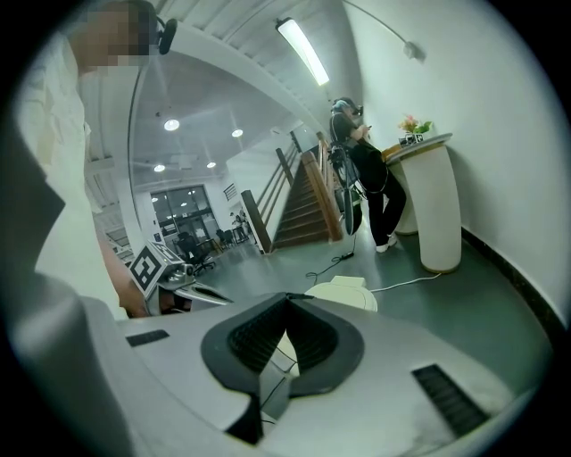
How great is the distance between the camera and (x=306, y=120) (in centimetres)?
274.5

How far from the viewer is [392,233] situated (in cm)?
113.1

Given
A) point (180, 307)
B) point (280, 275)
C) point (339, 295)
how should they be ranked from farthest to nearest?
point (280, 275) → point (339, 295) → point (180, 307)

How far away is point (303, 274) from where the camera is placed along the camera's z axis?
4.607 feet

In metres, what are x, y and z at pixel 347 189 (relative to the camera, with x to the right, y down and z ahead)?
(0.557, -0.320, 1.128)

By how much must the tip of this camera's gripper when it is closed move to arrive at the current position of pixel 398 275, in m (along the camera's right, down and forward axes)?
(0.809, 0.304, 0.653)

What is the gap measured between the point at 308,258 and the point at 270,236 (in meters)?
1.360

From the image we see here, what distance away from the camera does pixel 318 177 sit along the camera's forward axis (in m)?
1.781

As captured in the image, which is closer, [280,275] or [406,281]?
[406,281]

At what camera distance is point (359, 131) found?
2.928ft

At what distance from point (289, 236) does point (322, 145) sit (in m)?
2.549

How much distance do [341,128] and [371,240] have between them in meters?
1.256

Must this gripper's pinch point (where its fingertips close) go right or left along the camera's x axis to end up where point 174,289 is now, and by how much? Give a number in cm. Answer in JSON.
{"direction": "left", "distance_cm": 15.9}

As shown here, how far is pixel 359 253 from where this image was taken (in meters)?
1.309

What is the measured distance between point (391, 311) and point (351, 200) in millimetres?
882

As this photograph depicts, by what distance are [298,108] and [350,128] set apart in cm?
205.6

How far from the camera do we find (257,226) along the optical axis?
109.30 inches

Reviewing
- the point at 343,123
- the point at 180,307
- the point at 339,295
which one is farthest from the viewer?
the point at 343,123

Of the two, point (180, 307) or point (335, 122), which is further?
point (335, 122)

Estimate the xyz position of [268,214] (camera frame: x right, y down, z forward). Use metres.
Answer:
(-0.388, -0.245, 3.093)

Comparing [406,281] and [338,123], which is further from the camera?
[338,123]

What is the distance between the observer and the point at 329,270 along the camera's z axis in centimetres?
124.5

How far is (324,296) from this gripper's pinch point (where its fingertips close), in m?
0.319

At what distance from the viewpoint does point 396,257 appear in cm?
94.3

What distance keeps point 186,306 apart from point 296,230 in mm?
2547

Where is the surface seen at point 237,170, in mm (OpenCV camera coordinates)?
(-1094, -1261, 2851)

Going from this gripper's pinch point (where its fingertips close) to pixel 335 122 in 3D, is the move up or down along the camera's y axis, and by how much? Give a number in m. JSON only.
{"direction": "up", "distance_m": 0.914}
